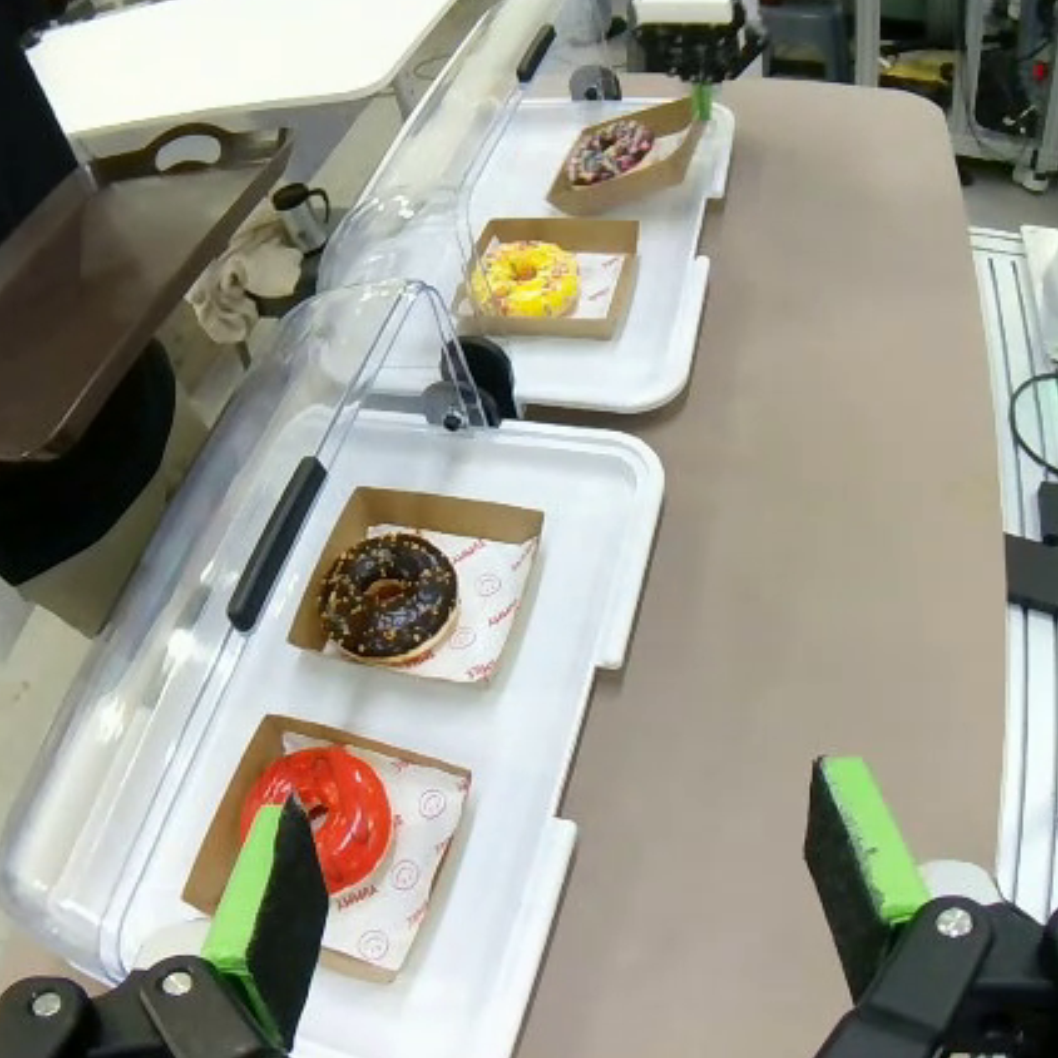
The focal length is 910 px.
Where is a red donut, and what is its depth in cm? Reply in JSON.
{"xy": [339, 790], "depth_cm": 50.5}
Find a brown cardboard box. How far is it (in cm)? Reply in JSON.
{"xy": [585, 234], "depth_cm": 77.8}
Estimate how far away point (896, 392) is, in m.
0.640
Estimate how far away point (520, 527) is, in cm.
61.1
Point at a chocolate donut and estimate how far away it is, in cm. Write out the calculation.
Pixel: (389, 595)
Edge pixels: (341, 647), (437, 551)
Size in the image = sqrt((437 - 341)^2 + (647 - 551)^2) = 136 px
Actual size: about 8.9 cm
Distance from the camera = focal length * actual size / size in the image = 910 * 8.9 / 136 = 59.6 cm
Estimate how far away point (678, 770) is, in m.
0.512
